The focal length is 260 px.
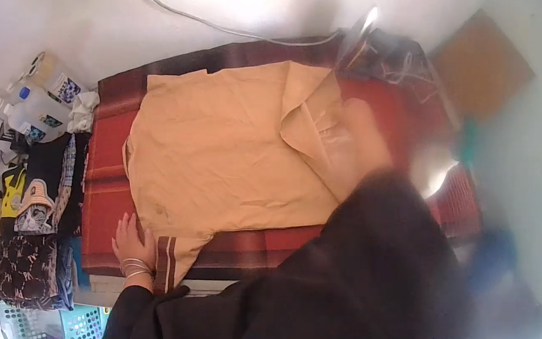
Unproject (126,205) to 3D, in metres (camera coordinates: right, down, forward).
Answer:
(-0.340, 0.079, 0.536)

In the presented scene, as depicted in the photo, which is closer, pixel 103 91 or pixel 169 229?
pixel 169 229

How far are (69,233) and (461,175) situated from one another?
104.6 cm

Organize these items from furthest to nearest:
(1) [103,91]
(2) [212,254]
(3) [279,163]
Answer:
(1) [103,91] → (3) [279,163] → (2) [212,254]

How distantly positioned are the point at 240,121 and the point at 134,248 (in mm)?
368

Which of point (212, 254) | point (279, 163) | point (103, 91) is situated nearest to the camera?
point (212, 254)

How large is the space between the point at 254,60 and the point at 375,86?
1.039 feet

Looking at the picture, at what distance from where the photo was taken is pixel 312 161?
546 mm

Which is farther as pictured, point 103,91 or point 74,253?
point 103,91

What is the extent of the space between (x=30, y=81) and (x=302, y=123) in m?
0.74

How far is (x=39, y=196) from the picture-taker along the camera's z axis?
1.489ft

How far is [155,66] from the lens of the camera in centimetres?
66.7

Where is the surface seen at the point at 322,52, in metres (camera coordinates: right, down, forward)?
(0.144, -0.318, 0.639)

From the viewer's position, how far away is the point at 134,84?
65.4cm

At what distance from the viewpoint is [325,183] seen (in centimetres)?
53.6

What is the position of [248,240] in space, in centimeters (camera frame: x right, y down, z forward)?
(-4.4, 14.2, 50.7)

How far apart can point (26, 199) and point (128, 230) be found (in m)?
0.34

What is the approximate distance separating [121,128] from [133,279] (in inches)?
15.85

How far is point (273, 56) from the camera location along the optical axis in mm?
640

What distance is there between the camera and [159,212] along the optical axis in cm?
51.8

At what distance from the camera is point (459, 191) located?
0.51 meters

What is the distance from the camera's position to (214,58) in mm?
652
